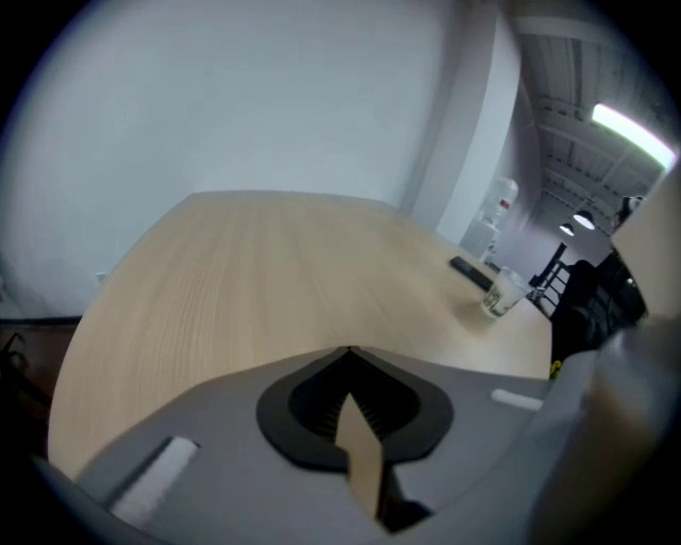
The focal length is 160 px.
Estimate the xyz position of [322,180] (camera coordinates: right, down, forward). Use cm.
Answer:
(-8.6, -42.1, 68.6)

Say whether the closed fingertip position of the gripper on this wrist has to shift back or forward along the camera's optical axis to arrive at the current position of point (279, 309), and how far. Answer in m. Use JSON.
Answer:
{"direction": "forward", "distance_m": 0.082}

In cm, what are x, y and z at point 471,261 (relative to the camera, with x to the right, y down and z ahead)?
(45.1, -3.3, 46.6)

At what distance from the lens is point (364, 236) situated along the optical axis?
41.1cm

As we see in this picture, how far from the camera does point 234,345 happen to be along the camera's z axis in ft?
0.465

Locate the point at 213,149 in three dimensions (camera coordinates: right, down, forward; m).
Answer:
(-0.478, -0.453, 0.416)

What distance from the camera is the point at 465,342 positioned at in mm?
199

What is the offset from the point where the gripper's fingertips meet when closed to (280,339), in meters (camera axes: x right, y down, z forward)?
(-0.075, 0.022, 0.052)

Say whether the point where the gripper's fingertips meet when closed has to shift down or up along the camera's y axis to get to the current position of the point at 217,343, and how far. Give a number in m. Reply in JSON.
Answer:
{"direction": "down", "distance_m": 0.024}

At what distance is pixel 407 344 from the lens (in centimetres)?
18.6

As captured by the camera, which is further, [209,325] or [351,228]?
[351,228]

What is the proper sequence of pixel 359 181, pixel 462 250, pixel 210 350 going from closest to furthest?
1. pixel 210 350
2. pixel 462 250
3. pixel 359 181

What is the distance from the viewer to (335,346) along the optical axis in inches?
6.62

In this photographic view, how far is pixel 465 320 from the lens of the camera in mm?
235

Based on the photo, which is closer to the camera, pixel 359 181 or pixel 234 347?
pixel 234 347

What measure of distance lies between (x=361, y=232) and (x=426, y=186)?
847mm

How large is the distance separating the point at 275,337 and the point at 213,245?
0.238m

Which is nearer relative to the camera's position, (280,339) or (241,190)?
(280,339)

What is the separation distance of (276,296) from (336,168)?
70.0cm

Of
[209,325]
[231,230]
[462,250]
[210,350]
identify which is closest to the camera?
[210,350]

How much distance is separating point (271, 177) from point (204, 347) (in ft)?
2.206

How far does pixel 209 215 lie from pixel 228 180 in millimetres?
277

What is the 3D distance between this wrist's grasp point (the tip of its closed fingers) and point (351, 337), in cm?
7.5

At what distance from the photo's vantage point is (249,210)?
16.50 inches

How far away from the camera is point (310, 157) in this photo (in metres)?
0.597

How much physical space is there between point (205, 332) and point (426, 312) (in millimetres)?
303

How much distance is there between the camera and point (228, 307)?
175mm
